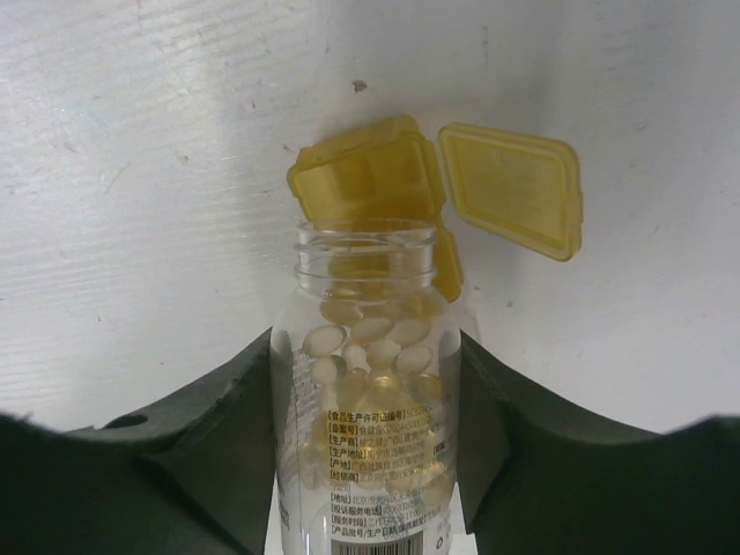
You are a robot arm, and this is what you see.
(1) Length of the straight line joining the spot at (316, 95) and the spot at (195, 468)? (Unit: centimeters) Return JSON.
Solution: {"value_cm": 10.5}
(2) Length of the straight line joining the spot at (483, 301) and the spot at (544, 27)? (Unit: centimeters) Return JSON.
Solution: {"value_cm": 9.6}
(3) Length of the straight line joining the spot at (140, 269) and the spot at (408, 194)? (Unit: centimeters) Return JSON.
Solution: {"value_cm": 10.9}
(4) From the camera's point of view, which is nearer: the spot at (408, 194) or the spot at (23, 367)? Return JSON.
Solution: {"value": "spot at (408, 194)"}
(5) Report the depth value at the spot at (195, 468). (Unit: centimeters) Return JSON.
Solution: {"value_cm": 6.7}
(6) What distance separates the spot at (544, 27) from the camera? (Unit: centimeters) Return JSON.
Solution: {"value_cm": 12.0}
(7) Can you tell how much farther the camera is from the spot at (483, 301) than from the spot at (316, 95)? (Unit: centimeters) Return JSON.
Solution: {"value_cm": 4.6}
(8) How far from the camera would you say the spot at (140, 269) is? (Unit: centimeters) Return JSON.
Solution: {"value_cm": 17.0}
